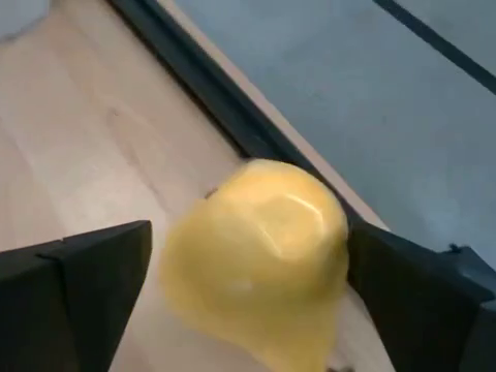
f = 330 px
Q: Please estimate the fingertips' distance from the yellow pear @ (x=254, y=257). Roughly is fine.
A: about 13 mm
